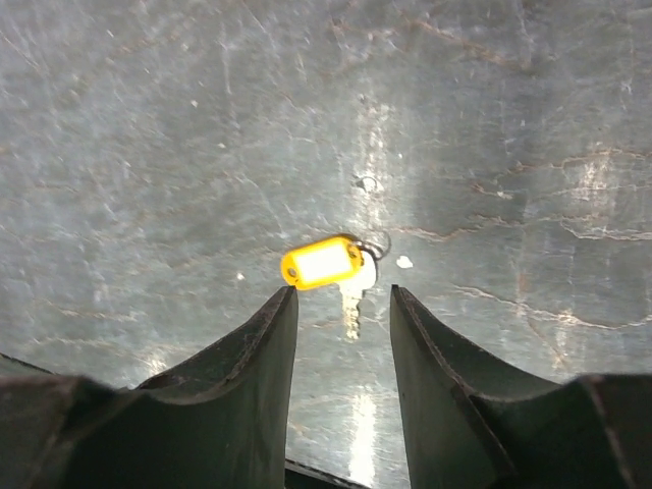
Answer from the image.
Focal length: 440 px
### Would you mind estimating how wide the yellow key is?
2.2 cm.

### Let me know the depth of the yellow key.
22.3 cm.

